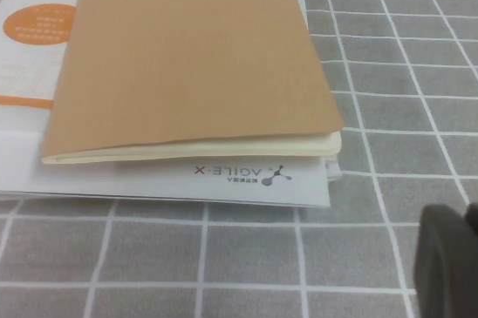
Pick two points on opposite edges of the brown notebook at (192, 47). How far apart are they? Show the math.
True span ≈ 13.7 cm
Edge pixels: (65, 58), (309, 37)
Apparent span = sqrt((309 - 65)^2 + (58 - 37)^2) = 245 px
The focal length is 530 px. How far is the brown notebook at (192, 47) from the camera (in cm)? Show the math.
Distance = focal length * true span / apparent span = 530 * 13.7 / 245 = 29.6 cm
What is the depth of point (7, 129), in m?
0.274
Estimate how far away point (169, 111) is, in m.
0.257
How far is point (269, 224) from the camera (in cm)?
27.0
